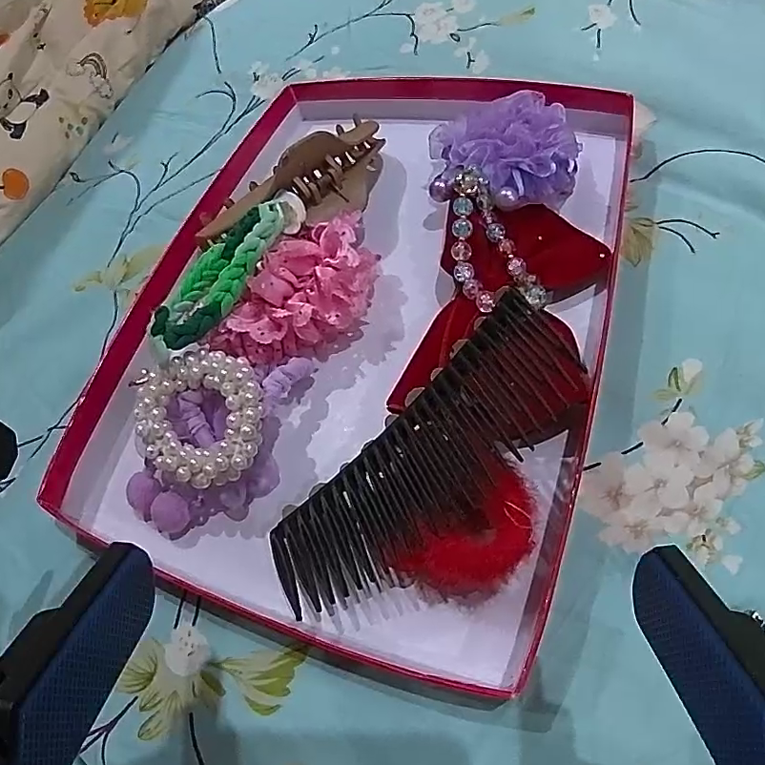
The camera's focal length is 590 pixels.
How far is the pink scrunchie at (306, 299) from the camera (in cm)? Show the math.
Physical span ≈ 4.8 cm
Opposite edges: (261, 264), (355, 329)
Span in pixels = √((355 - 261)² + (329 - 264)²) = 114 px
Depth = focal length × physical span / span in pixels = 590 × 4.8 / 114 = 24.8 cm
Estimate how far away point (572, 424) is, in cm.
21.4
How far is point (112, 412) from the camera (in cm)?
25.9
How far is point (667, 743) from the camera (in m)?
0.151
